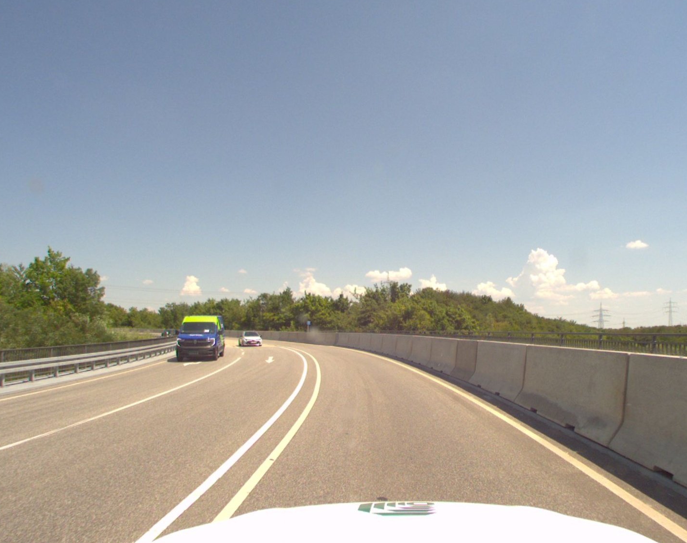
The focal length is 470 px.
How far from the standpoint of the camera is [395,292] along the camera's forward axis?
2128 inches

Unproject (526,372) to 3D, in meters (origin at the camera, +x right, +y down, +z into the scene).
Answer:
(3.49, 1.88, 8.41)

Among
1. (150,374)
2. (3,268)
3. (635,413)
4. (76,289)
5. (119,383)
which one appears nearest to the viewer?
(635,413)

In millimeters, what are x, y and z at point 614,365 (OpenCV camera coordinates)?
(3394, 1143, 5443)

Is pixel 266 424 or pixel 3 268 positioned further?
pixel 3 268

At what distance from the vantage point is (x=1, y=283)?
58.9 metres

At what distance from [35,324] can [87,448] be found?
50.8 m

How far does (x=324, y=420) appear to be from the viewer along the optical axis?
300 inches

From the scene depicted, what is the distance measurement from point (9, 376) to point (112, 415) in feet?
26.8

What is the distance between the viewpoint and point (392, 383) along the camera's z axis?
41.5 feet

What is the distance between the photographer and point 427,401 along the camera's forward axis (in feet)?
30.8

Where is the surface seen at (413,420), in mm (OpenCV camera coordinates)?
(1192, 2424, 7458)

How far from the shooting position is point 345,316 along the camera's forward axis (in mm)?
60712

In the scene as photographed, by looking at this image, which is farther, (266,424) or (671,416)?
(266,424)

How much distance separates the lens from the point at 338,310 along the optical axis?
68729 millimetres

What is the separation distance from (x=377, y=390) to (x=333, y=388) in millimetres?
1281

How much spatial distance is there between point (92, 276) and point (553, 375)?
55.6 meters

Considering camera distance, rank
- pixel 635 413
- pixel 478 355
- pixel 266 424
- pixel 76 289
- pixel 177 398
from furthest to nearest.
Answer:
pixel 76 289 > pixel 478 355 > pixel 177 398 > pixel 266 424 > pixel 635 413

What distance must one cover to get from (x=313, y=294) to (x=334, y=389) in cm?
6599

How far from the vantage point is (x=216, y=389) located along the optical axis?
12.7m

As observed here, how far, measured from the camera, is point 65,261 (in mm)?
61720

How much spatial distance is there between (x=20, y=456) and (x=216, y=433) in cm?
233

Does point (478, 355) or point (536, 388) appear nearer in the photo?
point (536, 388)
